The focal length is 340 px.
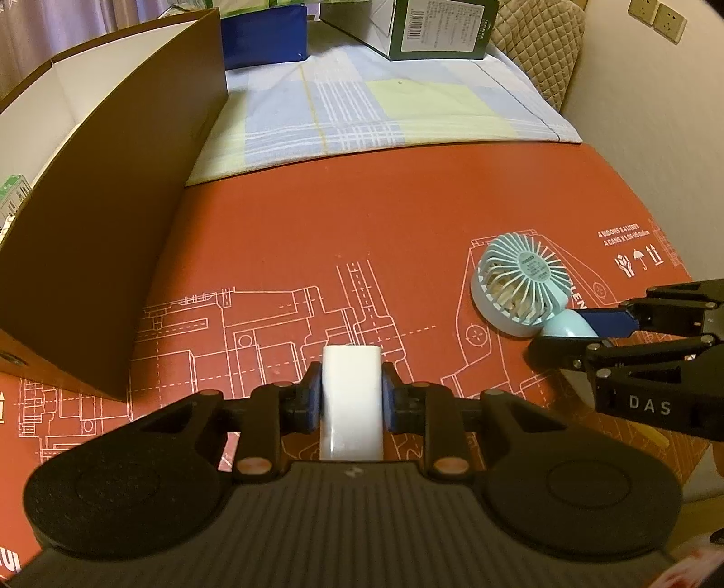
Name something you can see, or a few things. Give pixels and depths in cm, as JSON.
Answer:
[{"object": "checked cloth", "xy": [362, 108], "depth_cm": 33.0}, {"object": "red board", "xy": [362, 235], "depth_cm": 24.0}, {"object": "blue box", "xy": [265, 33], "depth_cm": 34.7}, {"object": "white block", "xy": [352, 398], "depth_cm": 12.6}]

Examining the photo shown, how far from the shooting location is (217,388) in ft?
0.570

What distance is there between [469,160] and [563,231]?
0.375 feet

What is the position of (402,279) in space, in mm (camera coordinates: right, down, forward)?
(31, -5, 222)

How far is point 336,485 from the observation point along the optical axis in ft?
0.183

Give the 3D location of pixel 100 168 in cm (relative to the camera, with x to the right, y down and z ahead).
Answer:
(-13.2, -6.2, 13.1)

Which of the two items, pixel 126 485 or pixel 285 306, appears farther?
pixel 285 306

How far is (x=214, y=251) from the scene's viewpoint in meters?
0.224

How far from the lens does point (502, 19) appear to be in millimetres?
518

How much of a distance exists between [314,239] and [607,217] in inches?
12.07

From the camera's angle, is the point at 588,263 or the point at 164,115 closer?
the point at 164,115

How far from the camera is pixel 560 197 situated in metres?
0.288

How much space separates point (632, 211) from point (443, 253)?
0.942ft

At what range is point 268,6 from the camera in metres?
0.307

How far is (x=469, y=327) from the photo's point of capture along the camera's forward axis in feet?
0.674

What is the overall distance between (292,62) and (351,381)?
1.480ft

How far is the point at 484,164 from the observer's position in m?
0.300

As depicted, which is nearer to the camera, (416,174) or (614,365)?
(614,365)
